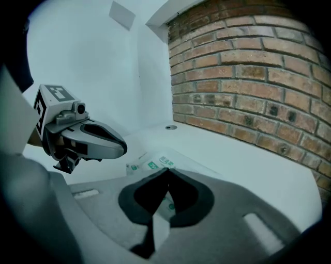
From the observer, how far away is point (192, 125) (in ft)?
1.454

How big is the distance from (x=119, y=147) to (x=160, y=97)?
422 millimetres

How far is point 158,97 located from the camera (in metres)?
0.456

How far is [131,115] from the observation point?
1.325 ft

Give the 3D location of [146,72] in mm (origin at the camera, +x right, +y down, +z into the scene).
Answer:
(-109, -326, 368)

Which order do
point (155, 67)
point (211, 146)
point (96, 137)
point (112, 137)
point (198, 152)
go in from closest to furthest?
point (96, 137), point (112, 137), point (198, 152), point (211, 146), point (155, 67)

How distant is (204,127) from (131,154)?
14.25 inches

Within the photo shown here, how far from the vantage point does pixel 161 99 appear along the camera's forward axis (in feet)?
1.533

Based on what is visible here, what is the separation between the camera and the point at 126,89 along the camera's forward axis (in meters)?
0.349

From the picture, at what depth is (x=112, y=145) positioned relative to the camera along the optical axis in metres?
0.105

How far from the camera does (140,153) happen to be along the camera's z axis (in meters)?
0.266

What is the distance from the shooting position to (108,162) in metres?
0.220

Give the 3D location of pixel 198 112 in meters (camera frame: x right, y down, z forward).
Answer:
(0.165, -0.094, 0.388)

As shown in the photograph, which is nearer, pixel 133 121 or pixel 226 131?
pixel 226 131

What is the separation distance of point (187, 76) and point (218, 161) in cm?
41.5

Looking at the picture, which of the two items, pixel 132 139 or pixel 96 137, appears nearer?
pixel 96 137
